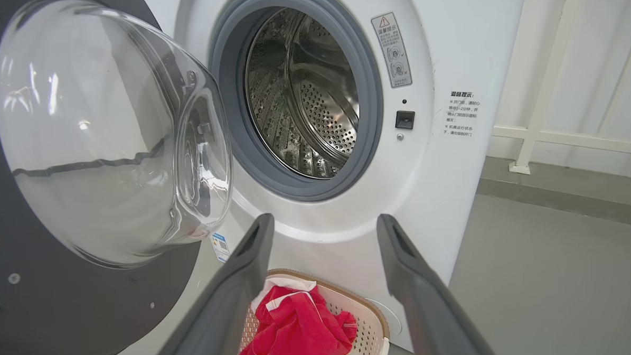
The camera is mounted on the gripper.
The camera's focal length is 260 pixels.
[INFO] pixel (x=593, y=301) camera depth: 56.6 cm.
[INFO] sensor-to-pixel (x=586, y=34) distance: 87.5 cm.
[INFO] d(pixel (x=465, y=64), pixel (x=477, y=77)): 1.7 cm.
[INFO] pixel (x=395, y=53) z-depth: 31.4 cm.
[INFO] less depth (pixel (x=180, y=57) vs pixel (x=477, y=77)): Pixel (x=477, y=77).
[INFO] pixel (x=465, y=64) depth estimate: 26.8 cm.
[INFO] pixel (x=483, y=64) z-depth: 26.0 cm.
[INFO] est. distance pixel (x=483, y=64) to pixel (x=395, y=53): 9.6 cm.
